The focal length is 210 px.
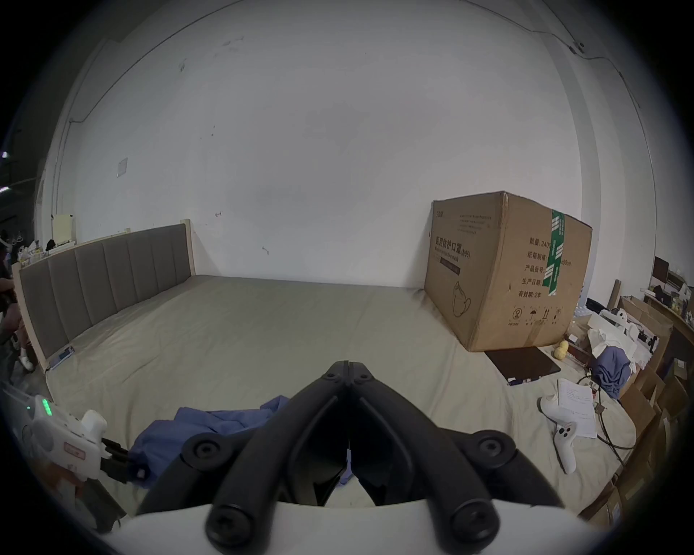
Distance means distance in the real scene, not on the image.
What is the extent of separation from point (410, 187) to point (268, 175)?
787mm

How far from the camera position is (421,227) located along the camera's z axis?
41.44 inches

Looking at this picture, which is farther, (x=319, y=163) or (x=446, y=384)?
(x=319, y=163)

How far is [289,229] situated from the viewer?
109.5 cm

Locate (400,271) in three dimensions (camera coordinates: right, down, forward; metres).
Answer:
(0.302, -0.039, 1.130)

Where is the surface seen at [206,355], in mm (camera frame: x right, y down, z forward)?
(-397, 218, 469)

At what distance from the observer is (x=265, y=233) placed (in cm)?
110.8

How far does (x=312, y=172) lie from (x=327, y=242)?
1.304 feet

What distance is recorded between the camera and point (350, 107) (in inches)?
34.29

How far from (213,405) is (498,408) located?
2.088ft

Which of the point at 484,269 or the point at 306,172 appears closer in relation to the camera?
the point at 484,269

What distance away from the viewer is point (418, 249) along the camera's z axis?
109.0 cm

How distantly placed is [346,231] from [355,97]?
78.5 centimetres

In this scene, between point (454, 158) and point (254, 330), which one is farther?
point (454, 158)

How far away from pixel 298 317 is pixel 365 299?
1.110 feet

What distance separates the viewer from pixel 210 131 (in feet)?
3.00

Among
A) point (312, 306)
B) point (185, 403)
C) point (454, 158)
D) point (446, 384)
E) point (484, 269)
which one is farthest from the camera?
point (454, 158)

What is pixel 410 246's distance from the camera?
1.09 metres

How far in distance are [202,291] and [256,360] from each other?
68.3 cm

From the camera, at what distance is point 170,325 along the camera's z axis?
0.56 meters

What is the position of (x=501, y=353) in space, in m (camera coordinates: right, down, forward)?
(0.516, 0.252, 0.529)

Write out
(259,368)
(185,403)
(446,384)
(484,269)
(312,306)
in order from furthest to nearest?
(312,306)
(484,269)
(259,368)
(446,384)
(185,403)

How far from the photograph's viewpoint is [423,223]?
1.04m
